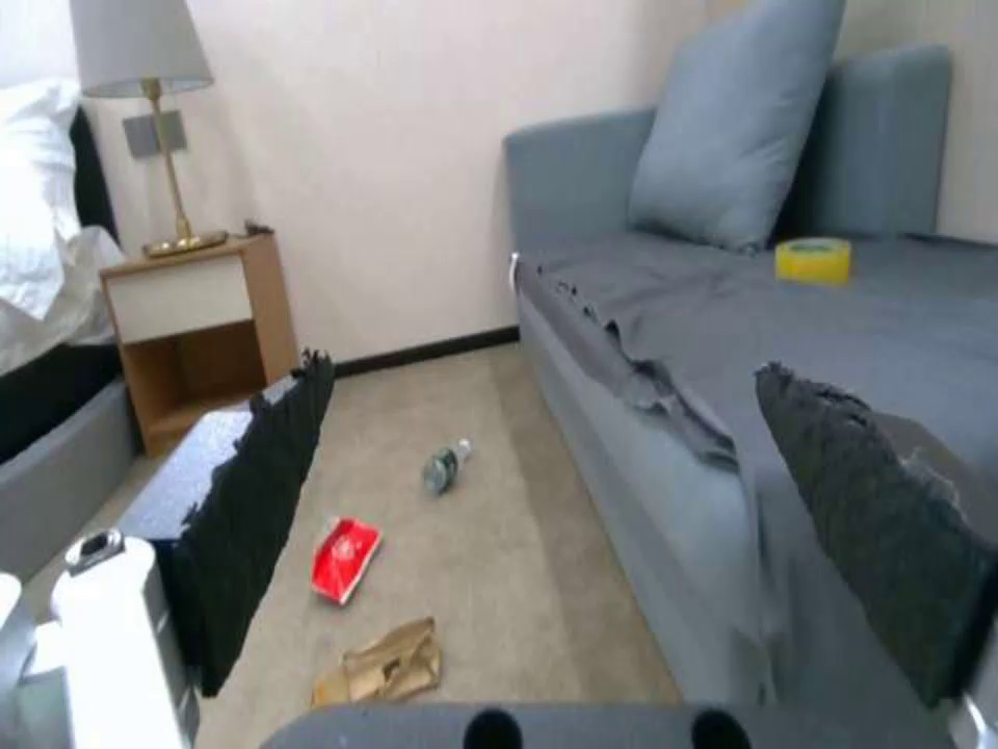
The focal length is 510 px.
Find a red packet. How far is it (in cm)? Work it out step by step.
Pixel: (344, 554)
Edges: (322, 595), (361, 523)
Size in the image = √((361 − 322)² + (595 − 523)²) = 82 px
Physical size ≈ 14.4 cm
Distance = focal length × physical size ÷ size in the image = 510 × 14.4 ÷ 82 = 89.6 cm
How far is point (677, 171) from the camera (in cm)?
133.6
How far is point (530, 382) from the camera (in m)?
1.618
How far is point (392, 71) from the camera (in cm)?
170.9
